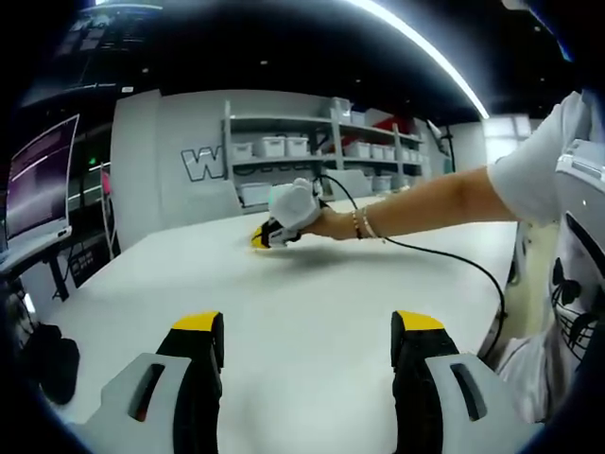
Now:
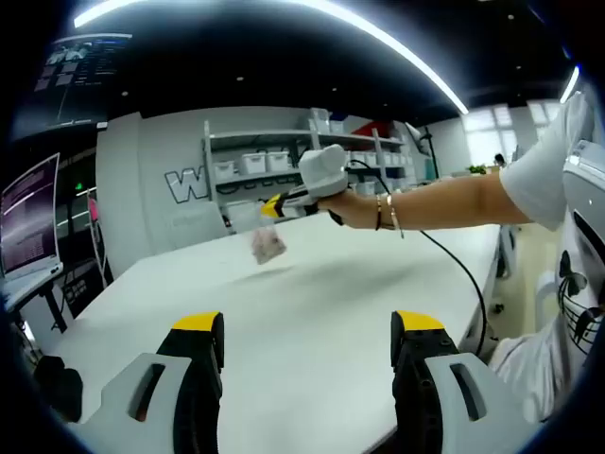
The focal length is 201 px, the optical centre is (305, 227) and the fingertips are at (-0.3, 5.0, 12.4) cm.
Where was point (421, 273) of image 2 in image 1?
[432, 267]
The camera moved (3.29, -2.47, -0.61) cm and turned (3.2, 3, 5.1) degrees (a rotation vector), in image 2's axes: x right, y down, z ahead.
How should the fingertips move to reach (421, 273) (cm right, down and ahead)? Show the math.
Match in image 1: (432, 267)
Lens distortion: too large to triangulate
Estimated depth ≈ 28.0 cm
Right of the camera ≈ 18.7 cm
Down from the camera ≈ 7.5 cm
Offset = (right, down, depth) - fingertips = (18.7, 7.5, 28.0) - (-0.3, 5.0, 12.4) = (19.0, 2.5, 15.6) cm
Is that point where the fingertips would close? no
